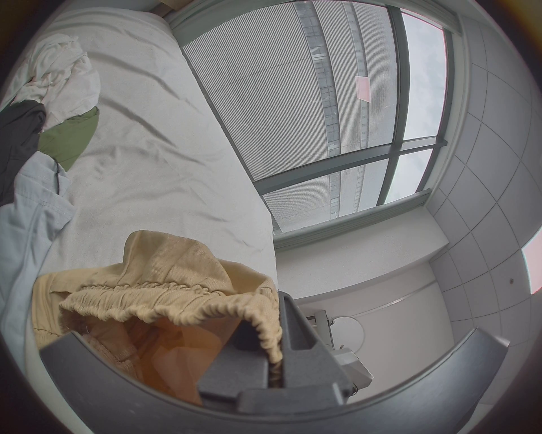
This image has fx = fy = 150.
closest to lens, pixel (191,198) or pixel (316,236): pixel (191,198)
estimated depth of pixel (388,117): 1.0 m
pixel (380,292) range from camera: 1.9 m
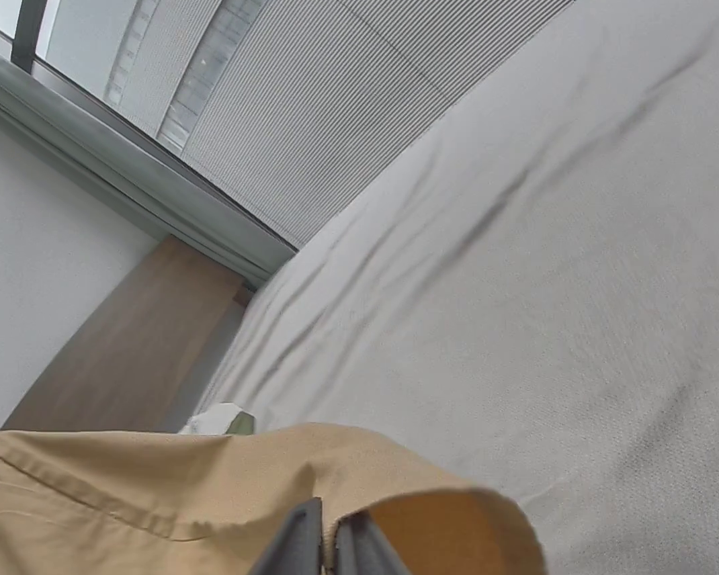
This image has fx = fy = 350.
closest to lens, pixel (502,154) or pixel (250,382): pixel (502,154)
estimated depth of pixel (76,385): 0.8 m
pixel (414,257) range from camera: 0.5 m
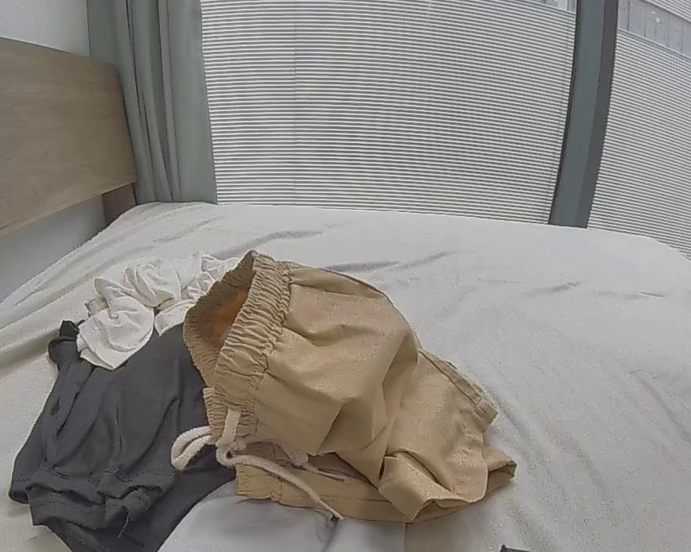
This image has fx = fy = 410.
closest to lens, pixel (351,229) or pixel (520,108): pixel (351,229)
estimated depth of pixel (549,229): 1.3 m
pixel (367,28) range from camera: 1.3 m
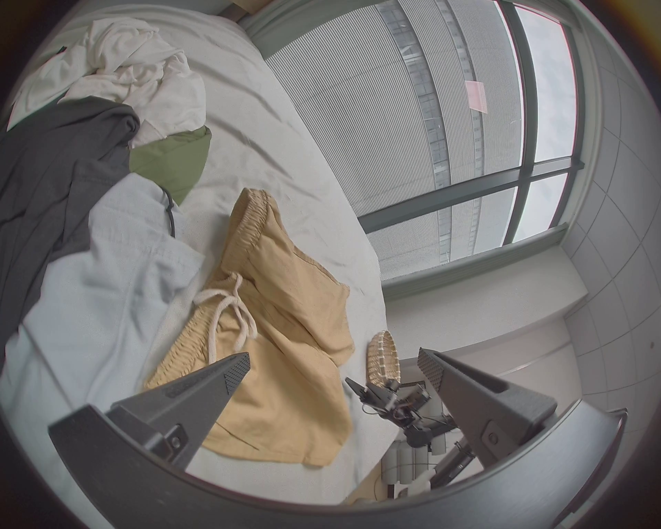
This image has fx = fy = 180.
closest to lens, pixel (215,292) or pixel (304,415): pixel (215,292)
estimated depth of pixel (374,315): 0.9 m
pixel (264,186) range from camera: 0.3 m
